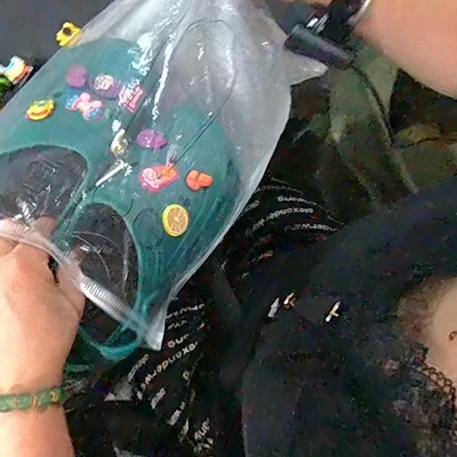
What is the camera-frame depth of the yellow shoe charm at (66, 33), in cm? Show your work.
Opposite edges: (75, 24), (59, 46)
Real size across the line of sight: about 3.2 cm
Size in pixels = sqrt((75 - 59)^2 + (46 - 24)^2) = 27 px
Focal length: about 380 px
Distance = focal length * real size / size in pixels = 380 * 3.2 / 27 = 45.0 cm
